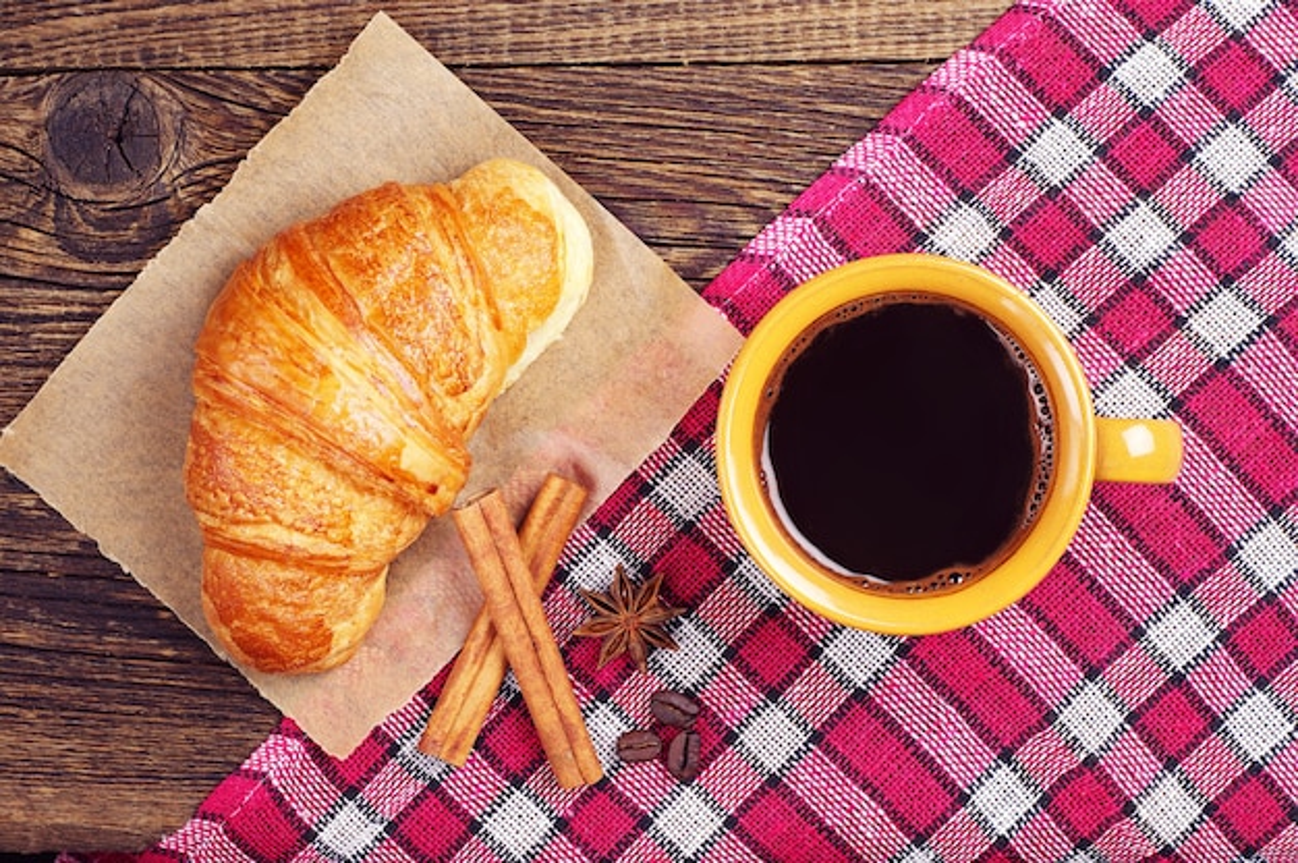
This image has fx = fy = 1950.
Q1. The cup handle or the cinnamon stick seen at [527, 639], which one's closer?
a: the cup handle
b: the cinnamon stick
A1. a

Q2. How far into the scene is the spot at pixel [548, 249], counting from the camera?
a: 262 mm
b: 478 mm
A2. b

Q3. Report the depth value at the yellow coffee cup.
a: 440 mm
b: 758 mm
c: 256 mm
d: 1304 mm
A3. a

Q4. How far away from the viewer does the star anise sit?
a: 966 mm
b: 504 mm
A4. b

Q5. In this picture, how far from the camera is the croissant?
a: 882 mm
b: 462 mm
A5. b

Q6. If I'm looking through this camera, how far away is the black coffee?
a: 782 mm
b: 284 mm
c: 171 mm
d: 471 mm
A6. d

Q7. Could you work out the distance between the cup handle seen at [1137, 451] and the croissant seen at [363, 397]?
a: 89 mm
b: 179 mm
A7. b

